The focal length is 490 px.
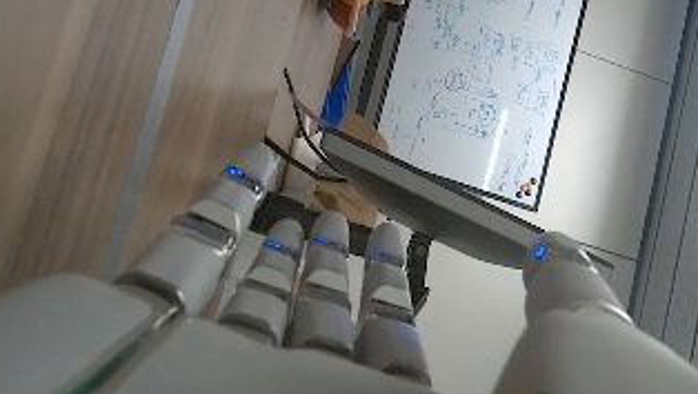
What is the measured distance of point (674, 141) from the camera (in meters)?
2.224

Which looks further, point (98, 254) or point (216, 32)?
point (216, 32)

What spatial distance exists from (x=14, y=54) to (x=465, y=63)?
2.092 metres

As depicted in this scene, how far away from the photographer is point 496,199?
2.076m

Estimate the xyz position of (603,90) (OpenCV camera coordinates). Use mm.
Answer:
(1274, -493, 2325)

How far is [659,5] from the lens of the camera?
2.361 m

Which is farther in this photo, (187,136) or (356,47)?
(356,47)

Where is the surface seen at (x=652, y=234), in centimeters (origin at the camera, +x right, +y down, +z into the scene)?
(147.1, 16.7, 218.5)

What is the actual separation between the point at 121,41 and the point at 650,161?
2.631m

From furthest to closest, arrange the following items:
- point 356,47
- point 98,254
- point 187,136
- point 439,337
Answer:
1. point 439,337
2. point 356,47
3. point 187,136
4. point 98,254

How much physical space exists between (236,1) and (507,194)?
1894 millimetres

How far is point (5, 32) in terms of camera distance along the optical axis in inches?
6.55

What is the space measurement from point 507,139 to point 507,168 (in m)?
0.117

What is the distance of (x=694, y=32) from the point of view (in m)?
2.284

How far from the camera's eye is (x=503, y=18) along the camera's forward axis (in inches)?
83.57

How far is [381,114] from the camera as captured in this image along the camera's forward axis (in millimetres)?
2095

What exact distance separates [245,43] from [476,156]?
181.1 centimetres

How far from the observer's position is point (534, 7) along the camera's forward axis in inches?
83.76

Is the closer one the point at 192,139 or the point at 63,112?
the point at 63,112

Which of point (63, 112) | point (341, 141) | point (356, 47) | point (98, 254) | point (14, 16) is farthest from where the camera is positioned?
point (356, 47)

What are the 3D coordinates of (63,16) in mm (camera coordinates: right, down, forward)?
(-96, -56, 191)

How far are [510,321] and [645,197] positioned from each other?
0.914 meters

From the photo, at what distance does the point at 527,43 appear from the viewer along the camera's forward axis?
2119 mm
